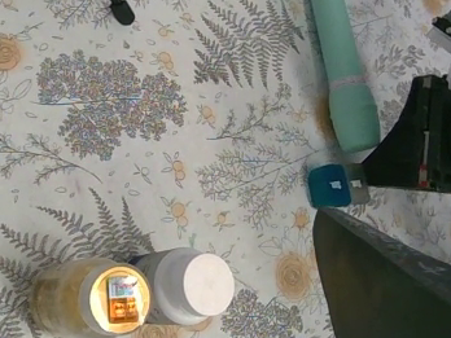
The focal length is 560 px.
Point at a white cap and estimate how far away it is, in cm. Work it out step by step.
Pixel: (208, 275)
Edges: (208, 254), (208, 316)
Apparent size = 316 - 254 = 62 px
Physical size ≈ 3.8 cm
Distance from the camera = focal length · physical size / apparent size = 560 · 3.8 / 62 = 34.3 cm
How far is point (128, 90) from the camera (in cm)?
45.9
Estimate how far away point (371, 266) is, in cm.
11.0
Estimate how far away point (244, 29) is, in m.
0.540
